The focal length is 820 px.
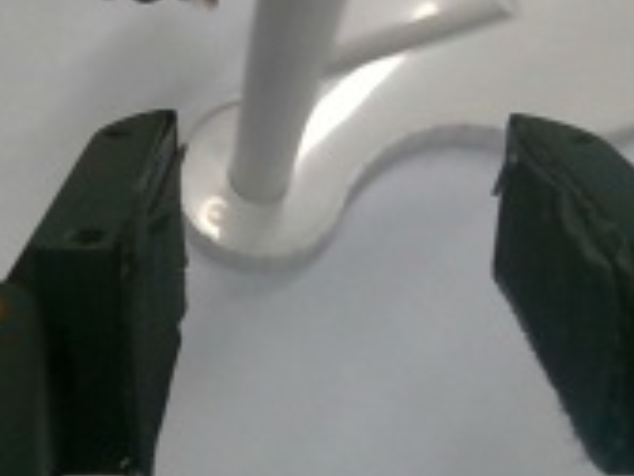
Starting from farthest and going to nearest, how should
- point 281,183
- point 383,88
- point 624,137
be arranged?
1. point 624,137
2. point 383,88
3. point 281,183

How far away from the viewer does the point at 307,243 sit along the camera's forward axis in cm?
26.5

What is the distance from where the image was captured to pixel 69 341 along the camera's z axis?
79mm

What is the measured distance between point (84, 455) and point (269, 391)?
179 millimetres

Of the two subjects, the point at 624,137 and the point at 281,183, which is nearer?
the point at 281,183

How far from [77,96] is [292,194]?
8.3cm

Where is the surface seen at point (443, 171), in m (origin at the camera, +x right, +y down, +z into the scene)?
(0.045, -0.024, 0.293)

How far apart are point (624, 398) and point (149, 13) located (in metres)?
0.25

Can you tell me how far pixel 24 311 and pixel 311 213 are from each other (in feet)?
0.65

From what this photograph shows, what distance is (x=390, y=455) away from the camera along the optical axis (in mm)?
259

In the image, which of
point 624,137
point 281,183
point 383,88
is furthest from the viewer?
point 624,137

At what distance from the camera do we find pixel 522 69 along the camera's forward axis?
0.983 feet

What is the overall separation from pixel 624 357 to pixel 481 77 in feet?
0.75

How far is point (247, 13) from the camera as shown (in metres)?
0.30

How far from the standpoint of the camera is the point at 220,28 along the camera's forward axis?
297 millimetres

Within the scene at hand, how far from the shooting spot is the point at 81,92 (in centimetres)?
27.9

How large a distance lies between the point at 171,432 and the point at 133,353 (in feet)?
0.58

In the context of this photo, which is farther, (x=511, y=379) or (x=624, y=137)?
(x=624, y=137)

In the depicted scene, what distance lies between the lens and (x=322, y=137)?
0.28 metres

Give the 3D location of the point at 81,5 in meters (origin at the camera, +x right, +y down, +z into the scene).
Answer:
(-0.086, -0.085, 0.290)

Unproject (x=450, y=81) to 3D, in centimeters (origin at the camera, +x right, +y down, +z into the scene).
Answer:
(4.8, -5.7, 29.4)

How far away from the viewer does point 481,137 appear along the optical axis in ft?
0.96
